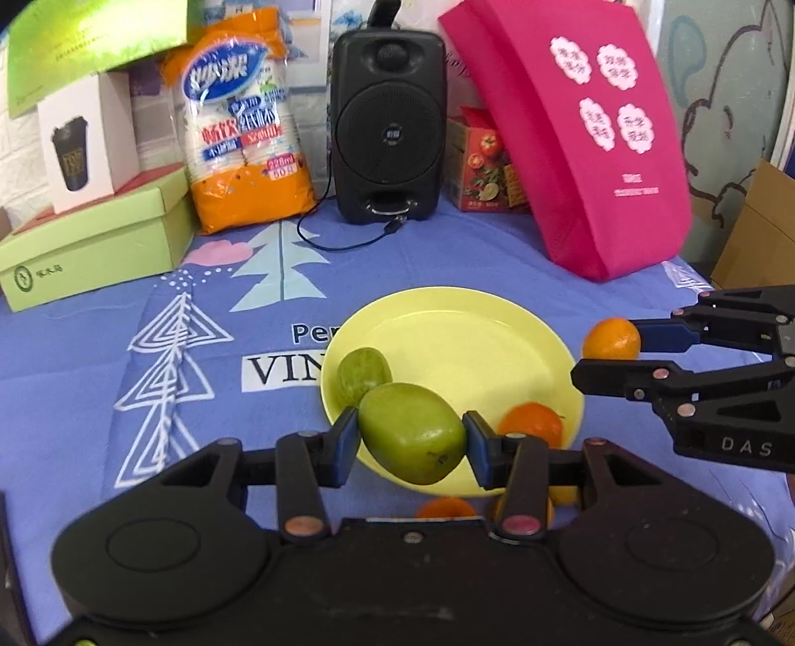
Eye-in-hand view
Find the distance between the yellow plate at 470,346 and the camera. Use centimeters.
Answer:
It's 29.0 cm away.
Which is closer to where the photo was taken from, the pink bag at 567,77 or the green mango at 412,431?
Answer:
The nearer one is the green mango.
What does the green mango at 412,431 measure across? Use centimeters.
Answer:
About 4.3 cm.
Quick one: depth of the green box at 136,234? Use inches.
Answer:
The depth is 11.4 in.
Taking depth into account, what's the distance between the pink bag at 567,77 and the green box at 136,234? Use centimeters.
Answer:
That's roughly 51.4 cm.
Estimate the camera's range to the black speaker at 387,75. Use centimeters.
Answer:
The depth is 31.5 cm.
